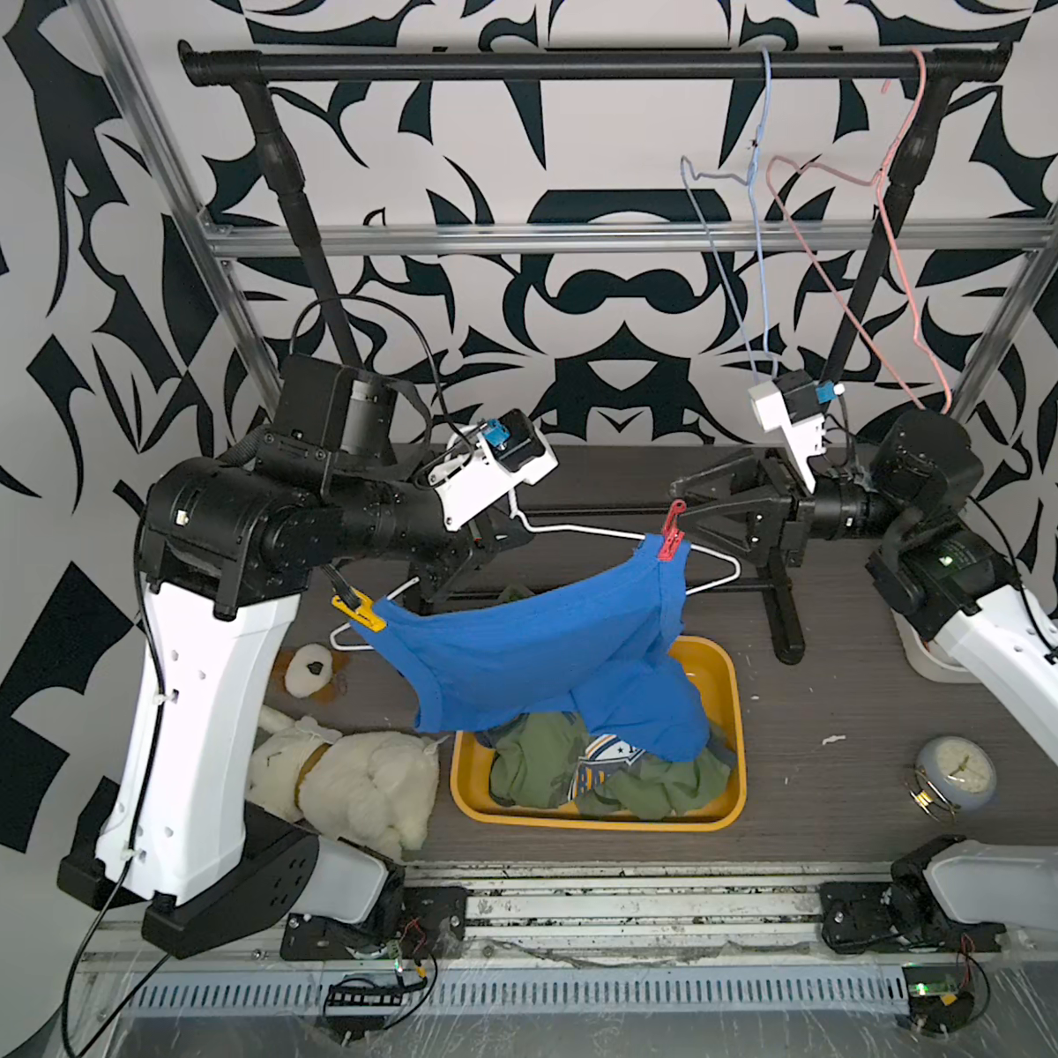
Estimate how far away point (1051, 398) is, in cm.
97.8
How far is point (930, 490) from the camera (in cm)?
49.4
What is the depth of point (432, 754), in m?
0.81
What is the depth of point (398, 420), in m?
0.44
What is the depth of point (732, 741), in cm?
82.6
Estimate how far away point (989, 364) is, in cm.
110.3
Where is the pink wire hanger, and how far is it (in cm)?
(880, 353), 115.3 cm
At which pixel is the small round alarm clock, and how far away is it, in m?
(962, 769), 0.827 m
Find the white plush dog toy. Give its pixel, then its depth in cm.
(376, 791), 74.1 cm
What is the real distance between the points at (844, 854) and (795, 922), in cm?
10.5
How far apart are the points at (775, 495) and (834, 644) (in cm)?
53.0
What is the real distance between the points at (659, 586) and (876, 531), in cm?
19.0
